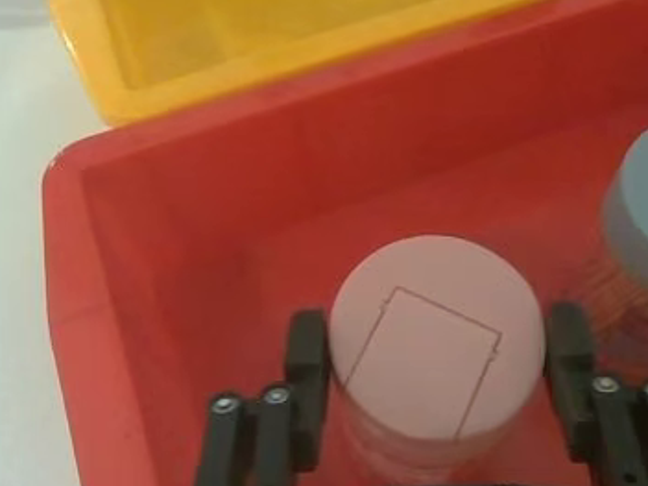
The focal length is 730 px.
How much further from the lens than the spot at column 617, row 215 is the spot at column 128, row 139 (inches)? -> 1.3
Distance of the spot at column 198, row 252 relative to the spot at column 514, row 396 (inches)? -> 5.2
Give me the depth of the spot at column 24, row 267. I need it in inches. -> 10.7
